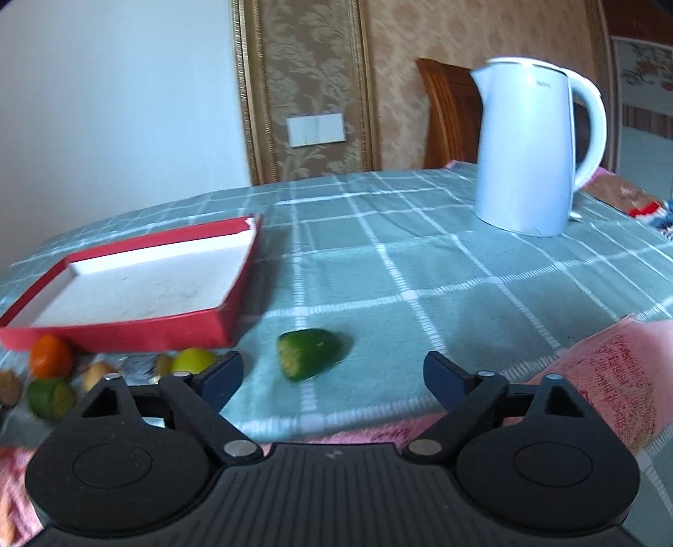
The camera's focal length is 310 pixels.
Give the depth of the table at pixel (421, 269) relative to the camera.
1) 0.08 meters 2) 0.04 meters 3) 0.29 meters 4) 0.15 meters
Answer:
3) 0.29 meters
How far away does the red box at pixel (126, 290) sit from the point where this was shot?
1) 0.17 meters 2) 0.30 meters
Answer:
2) 0.30 meters
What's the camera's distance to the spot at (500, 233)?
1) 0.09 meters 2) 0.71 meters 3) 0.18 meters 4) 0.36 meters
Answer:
4) 0.36 meters
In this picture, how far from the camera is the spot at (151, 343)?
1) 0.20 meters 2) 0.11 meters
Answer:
1) 0.20 meters
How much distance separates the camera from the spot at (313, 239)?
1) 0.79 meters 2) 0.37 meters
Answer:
2) 0.37 meters
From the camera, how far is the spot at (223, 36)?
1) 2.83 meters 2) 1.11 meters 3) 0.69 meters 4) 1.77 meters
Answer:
3) 0.69 meters
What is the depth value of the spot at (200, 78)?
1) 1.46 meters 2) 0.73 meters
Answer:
2) 0.73 meters
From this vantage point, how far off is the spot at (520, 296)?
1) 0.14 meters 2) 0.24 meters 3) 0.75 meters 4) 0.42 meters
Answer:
2) 0.24 meters
